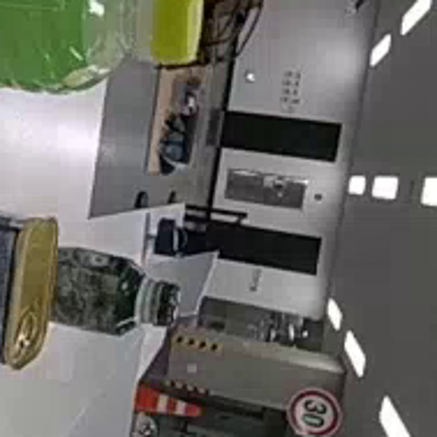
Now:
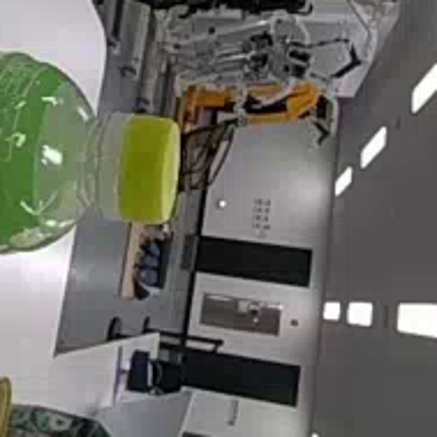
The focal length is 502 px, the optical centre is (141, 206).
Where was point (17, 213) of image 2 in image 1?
[68, 58]
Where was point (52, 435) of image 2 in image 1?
[92, 270]
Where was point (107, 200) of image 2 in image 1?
[142, 46]
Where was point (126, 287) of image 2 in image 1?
[151, 163]
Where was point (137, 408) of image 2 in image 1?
[164, 268]
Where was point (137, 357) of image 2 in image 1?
[164, 224]
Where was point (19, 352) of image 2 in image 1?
[60, 206]
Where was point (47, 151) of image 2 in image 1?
[92, 2]
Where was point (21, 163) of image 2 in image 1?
[72, 12]
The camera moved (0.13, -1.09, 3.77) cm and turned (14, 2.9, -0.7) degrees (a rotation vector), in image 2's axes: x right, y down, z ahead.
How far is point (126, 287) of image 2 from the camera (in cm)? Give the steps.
Same point in image 1: (151, 163)
Lens distortion: small
Without the rotation = (151, 163) rotated by (-14, -2.9, 0.7) degrees = (125, 286)
Parallax in x = 125 - 126 = -1 px, too small to triangulate
Estimated depth ≈ 494.5 cm
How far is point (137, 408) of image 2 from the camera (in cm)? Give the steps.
Same point in image 1: (164, 268)
Lens distortion: small
Without the rotation = (164, 268) rotated by (-14, -2.9, 0.7) degrees = (138, 399)
Parallax in y = 399 - 408 = -9 px, too small to triangulate
Estimated depth ≈ 113.3 cm
